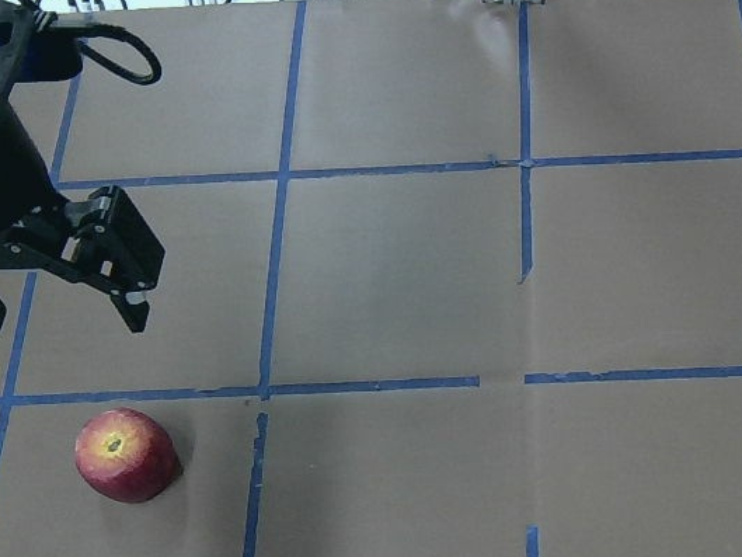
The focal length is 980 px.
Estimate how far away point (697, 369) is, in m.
0.879
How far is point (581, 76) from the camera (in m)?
1.031
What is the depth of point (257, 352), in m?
0.910
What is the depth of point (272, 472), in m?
0.861
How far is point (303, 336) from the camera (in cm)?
91.6
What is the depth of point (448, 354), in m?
0.900
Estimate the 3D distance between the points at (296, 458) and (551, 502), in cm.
22.9
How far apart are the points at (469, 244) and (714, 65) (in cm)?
33.0
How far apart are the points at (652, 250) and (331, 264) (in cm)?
30.9
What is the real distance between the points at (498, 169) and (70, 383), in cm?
45.7
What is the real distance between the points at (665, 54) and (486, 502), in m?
0.525
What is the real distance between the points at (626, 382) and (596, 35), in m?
0.410
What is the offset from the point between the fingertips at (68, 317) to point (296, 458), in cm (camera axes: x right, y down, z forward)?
8.9, 10.4, 25.2
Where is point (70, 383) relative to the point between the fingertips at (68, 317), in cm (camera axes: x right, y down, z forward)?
-12.9, 3.8, 29.3
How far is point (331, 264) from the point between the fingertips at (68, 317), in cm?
35.6
